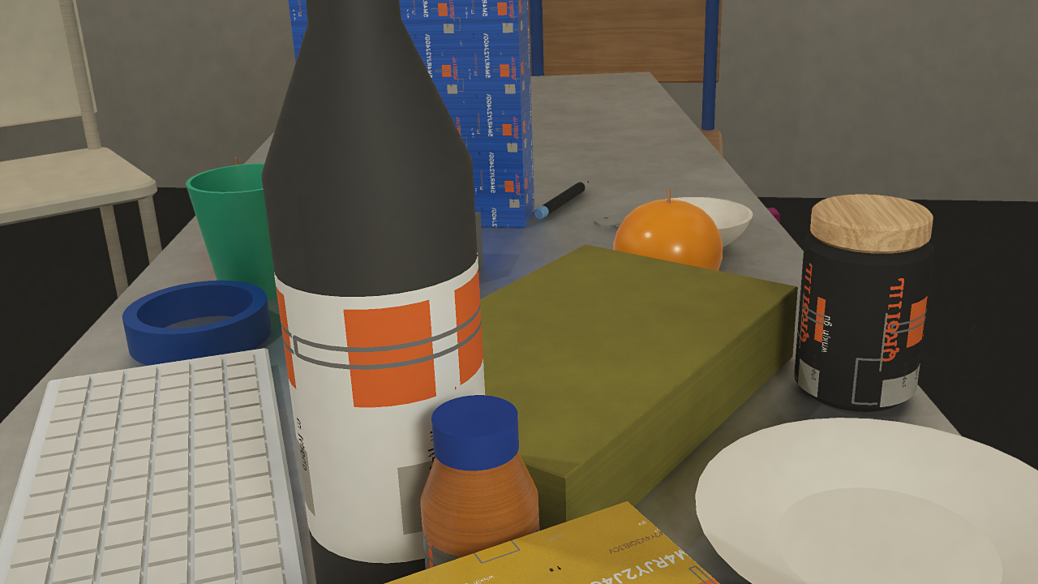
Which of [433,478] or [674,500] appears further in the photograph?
[674,500]

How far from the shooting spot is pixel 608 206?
935 mm

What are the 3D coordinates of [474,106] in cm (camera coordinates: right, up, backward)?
(-3.8, 15.8, -84.8)

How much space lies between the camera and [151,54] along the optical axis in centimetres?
348.3

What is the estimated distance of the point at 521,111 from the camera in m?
0.846

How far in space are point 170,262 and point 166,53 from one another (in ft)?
9.570

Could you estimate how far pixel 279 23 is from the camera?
3.362m

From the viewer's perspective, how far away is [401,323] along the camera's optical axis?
0.345 meters

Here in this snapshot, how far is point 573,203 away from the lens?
946 millimetres

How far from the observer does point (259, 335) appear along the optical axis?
2.190 ft

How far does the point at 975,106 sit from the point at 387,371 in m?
3.147

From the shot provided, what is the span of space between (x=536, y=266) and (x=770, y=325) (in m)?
0.253

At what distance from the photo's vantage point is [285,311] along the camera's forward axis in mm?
360

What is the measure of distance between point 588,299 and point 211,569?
0.892ft

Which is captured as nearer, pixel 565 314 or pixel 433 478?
pixel 433 478

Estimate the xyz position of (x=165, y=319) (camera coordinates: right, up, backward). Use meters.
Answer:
(-0.250, -0.020, -0.702)

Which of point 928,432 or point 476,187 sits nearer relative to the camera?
point 928,432
